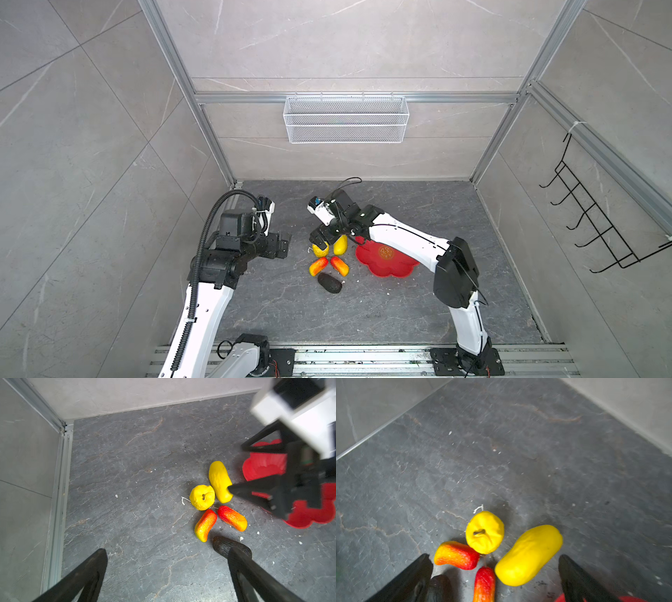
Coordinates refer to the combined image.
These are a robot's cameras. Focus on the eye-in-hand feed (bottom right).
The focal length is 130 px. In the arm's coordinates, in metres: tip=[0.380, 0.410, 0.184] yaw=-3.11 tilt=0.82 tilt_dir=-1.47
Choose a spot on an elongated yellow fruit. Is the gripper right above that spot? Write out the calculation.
Elongated yellow fruit: pixel (528, 554)
Where the gripper would land: (502, 544)
Offset right in the image ≈ 0.043 m
Offset up in the image ≈ -0.012 m
Image right, in the arm's axes = (cos(yaw), sin(yaw)) = (cos(-3.11), sin(-3.11)) = (-1.000, -0.032)
Image up, in the arm's axes = (-sin(yaw), cos(yaw)) = (0.032, -1.000)
Move = offset right × image right + offset up × image up = 0.043 × (-1.000, -0.032) + (-0.012) × (0.032, -1.000) = (-0.043, 0.011) m
Goal = tip + move = (0.380, 0.410) + (-0.043, 0.011) = (0.337, 0.421) m
Length of the move = √((-0.043)² + 0.011²) = 0.044 m
Lined up (within 0.02 m)? 0.044 ≥ 0.02, so no
